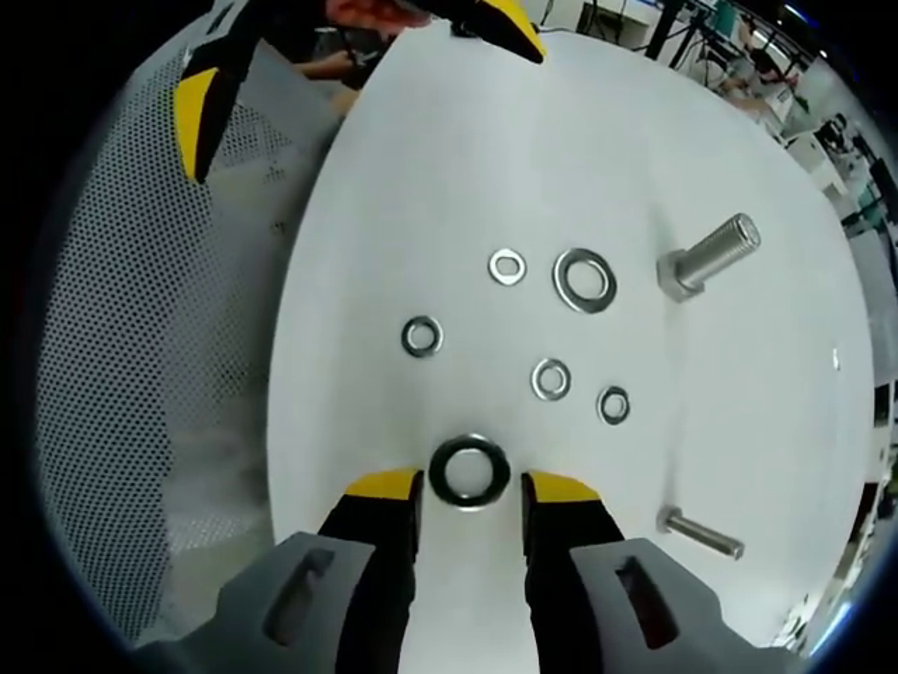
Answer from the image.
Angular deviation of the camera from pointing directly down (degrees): 13
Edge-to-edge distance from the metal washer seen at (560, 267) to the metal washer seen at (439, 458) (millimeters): 75
